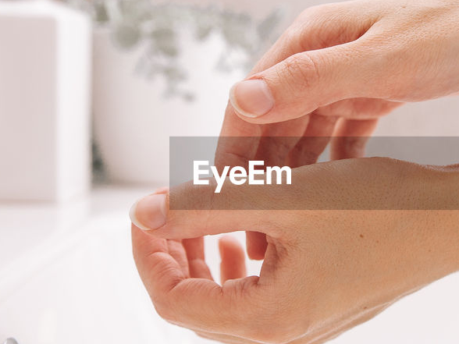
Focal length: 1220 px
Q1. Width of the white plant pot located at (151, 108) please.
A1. 100 millimeters

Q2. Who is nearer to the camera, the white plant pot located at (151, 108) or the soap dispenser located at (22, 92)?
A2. The soap dispenser

